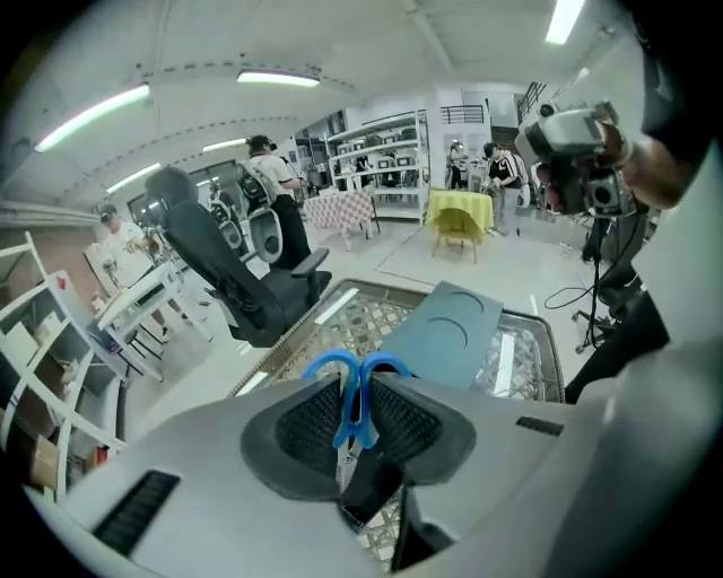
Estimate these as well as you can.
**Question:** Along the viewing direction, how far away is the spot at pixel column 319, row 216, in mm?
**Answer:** 2349

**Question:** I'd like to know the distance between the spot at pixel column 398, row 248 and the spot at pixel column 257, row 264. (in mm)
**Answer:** 2337

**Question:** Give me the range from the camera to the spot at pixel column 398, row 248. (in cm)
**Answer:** 222.7

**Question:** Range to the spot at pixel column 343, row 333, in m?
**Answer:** 0.409

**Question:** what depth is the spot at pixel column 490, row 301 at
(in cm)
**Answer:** 30.3

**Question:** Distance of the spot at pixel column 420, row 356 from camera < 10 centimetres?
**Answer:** no

